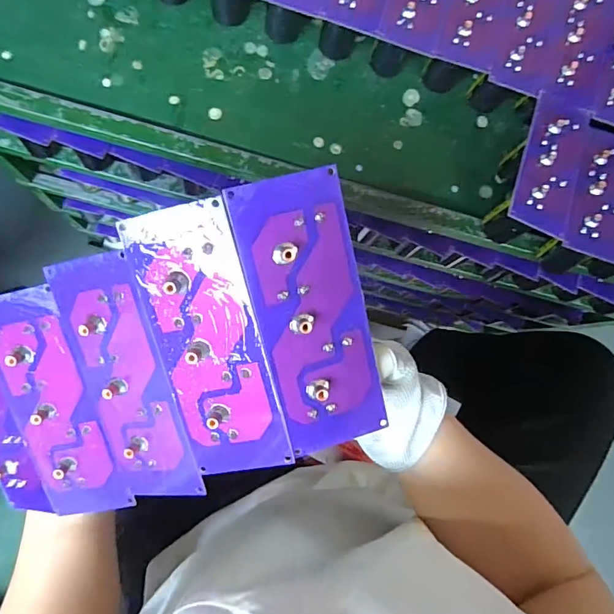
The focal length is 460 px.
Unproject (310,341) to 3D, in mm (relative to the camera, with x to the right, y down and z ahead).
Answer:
(2, 17, 227)

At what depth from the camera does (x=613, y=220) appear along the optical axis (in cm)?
40.2

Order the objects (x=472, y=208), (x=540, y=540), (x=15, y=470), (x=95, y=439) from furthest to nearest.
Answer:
(x=472, y=208), (x=540, y=540), (x=15, y=470), (x=95, y=439)

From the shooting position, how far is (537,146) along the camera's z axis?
1.344 ft

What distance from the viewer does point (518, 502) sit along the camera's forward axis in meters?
0.34

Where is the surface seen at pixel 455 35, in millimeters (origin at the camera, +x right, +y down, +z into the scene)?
(135, -248, 416)

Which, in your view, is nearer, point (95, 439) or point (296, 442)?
point (296, 442)

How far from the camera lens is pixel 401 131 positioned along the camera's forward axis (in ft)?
1.48

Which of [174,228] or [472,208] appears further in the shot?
[472,208]

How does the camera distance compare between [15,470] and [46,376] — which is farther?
[15,470]

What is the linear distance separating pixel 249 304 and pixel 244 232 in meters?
0.03

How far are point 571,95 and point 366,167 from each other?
203 mm

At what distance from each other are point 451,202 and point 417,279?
20.2cm

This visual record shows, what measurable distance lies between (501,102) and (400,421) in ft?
1.20

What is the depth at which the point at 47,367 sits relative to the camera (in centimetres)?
25.5

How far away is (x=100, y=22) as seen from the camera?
16.52 inches

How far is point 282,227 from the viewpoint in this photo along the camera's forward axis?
0.21 metres

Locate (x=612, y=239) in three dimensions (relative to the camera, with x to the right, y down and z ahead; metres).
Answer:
(0.265, -0.059, 0.396)

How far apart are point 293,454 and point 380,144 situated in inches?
12.79

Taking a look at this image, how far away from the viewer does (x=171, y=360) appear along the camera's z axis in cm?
23.0

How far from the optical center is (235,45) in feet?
1.43

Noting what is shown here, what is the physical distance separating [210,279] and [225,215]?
0.102 feet

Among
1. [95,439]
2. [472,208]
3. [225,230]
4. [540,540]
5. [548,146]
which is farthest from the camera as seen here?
[472,208]
